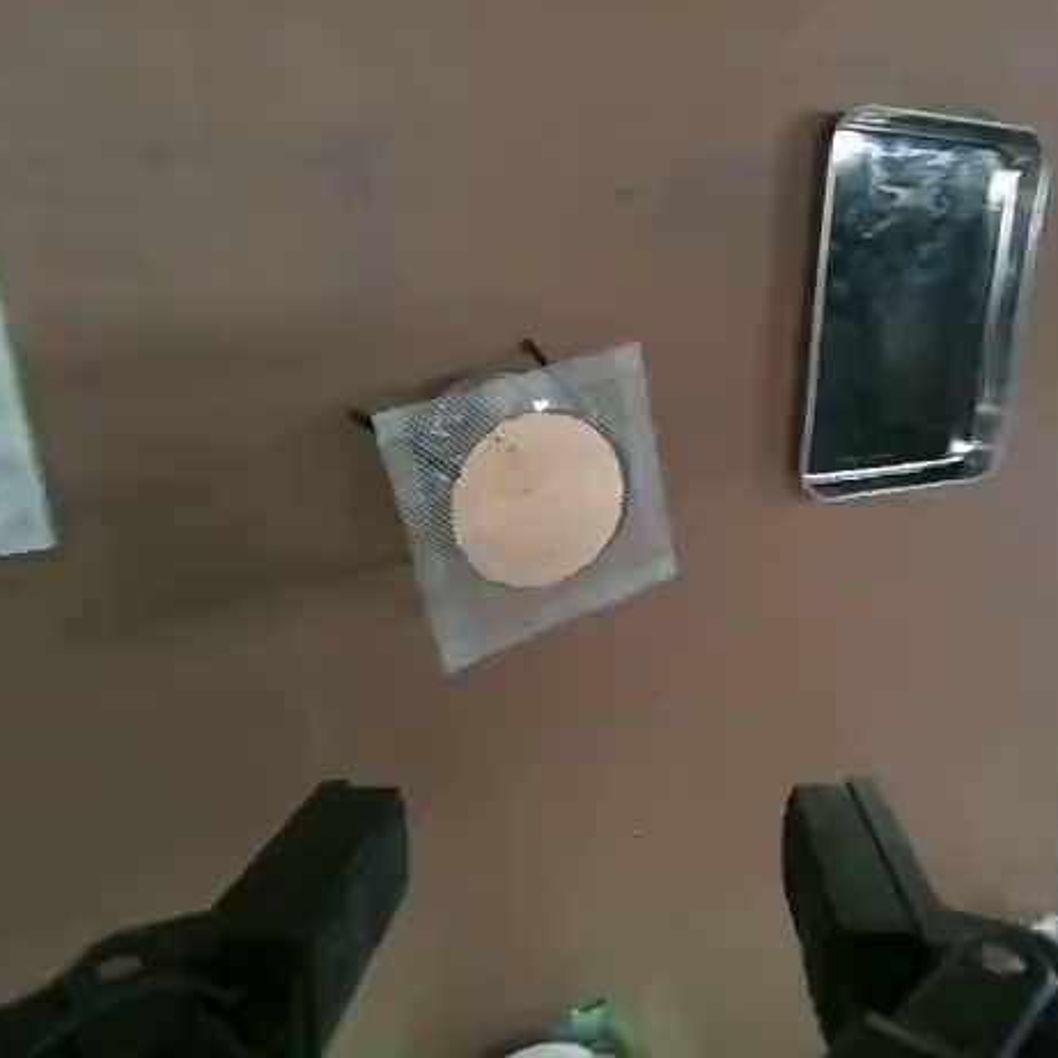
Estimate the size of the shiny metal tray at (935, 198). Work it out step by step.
Physical size ≈ 26.5 cm
Edge pixels: (904, 487), (943, 115)
Apparent size = sqrt((943 - 904)^2 + (487 - 115)^2) = 374 px
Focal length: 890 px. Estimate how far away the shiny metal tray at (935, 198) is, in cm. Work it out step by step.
Depth = focal length * physical size / apparent size = 890 * 26.5 / 374 = 63.1 cm
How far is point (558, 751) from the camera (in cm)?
60.9
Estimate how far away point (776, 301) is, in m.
0.590
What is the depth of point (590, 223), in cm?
51.1
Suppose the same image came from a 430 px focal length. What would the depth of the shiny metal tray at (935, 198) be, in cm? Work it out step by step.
Depth = focal length * physical size / apparent size = 430 * 26.5 / 374 = 30.5 cm
